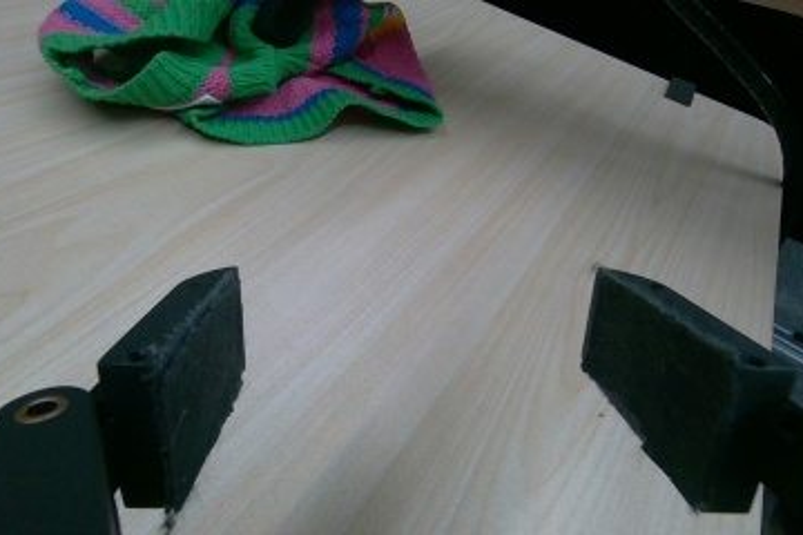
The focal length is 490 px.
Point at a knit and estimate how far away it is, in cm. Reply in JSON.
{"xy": [172, 56], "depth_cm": 22.6}
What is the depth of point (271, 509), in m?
0.13
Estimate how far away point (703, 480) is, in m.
0.07
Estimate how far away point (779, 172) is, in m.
0.33
